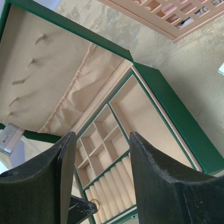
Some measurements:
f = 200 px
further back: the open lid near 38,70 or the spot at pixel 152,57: the spot at pixel 152,57
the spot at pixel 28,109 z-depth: 0.344 m
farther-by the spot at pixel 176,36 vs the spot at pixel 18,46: 0.041 m
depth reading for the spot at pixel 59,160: 0.093 m
